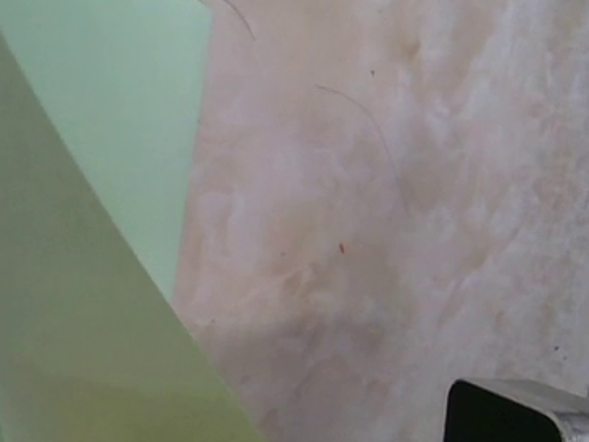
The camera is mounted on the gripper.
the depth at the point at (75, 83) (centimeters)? 11.5 centimetres
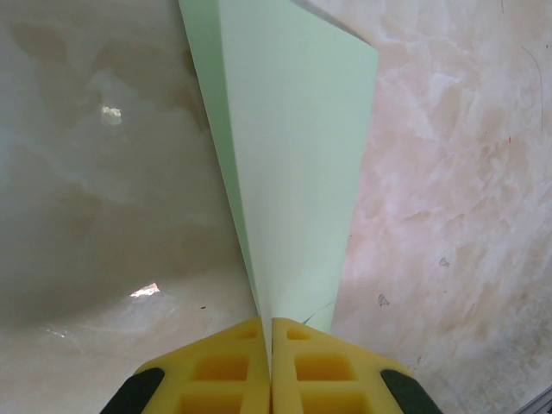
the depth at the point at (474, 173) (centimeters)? 18.9 centimetres
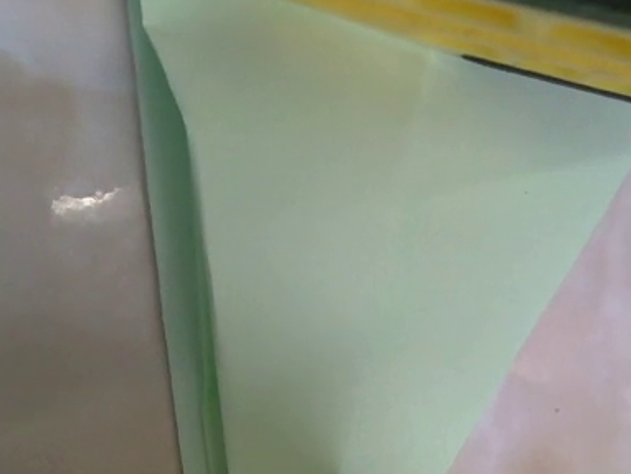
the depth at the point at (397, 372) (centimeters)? 9.6 centimetres
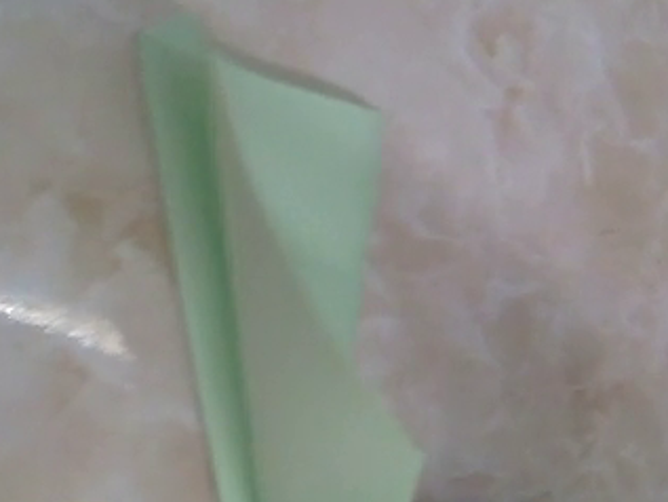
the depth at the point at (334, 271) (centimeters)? 23.1 centimetres
